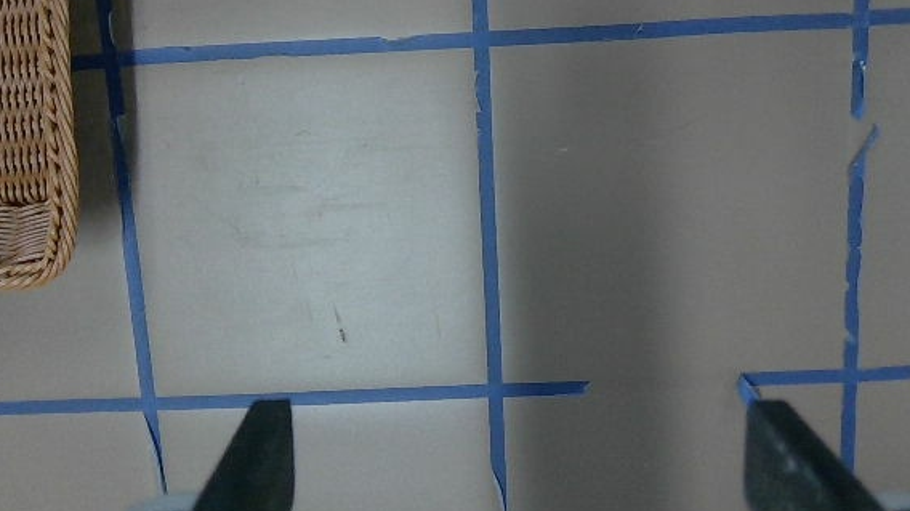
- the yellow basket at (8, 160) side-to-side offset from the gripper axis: 0.300 m left
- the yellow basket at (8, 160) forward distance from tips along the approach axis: 0.319 m
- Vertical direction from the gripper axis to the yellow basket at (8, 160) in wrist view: Up
